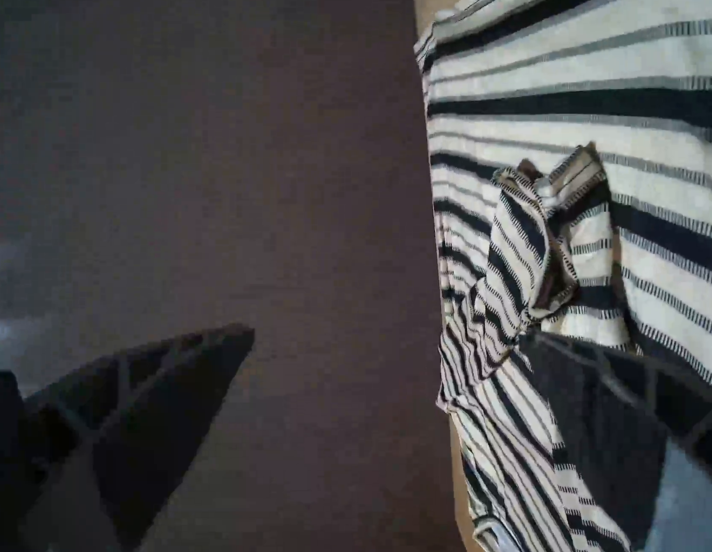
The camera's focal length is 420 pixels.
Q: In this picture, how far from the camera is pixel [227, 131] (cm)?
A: Approximately 82.1 centimetres
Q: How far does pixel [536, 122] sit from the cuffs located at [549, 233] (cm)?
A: Approximately 7.4 centimetres
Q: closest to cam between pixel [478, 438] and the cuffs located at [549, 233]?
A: The cuffs located at [549, 233]
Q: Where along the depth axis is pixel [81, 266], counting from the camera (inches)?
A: Approximately 35.9 inches
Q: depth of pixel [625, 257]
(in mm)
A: Approximately 190 millimetres
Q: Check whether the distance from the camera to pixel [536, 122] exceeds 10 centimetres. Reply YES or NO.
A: YES
